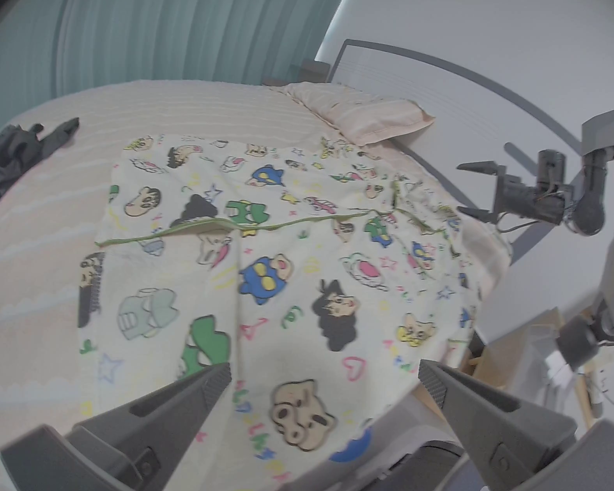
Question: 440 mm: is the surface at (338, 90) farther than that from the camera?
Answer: yes

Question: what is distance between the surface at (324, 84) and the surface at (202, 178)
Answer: around 1115 mm

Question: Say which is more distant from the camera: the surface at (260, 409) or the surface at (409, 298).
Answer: the surface at (409, 298)

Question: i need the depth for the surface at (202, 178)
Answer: around 233 mm

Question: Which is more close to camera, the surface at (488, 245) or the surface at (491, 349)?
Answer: the surface at (488, 245)

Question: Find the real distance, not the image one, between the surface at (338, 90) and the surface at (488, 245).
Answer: around 969 mm

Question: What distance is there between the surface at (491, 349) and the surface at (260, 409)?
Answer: around 1011 mm

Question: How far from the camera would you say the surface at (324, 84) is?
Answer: around 964 mm

